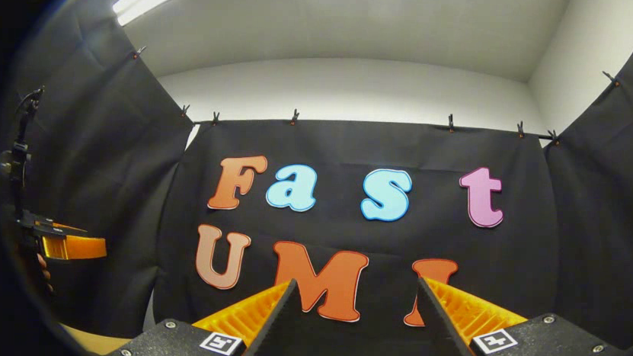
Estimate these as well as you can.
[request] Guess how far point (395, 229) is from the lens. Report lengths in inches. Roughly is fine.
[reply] 30 in.
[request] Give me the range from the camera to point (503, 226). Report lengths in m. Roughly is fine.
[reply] 0.66 m.
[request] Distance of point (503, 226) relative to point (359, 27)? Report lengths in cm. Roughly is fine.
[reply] 212 cm.
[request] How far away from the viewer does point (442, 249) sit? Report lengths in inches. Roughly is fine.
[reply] 27 in.
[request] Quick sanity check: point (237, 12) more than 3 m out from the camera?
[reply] No.
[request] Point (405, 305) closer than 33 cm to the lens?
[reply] No.
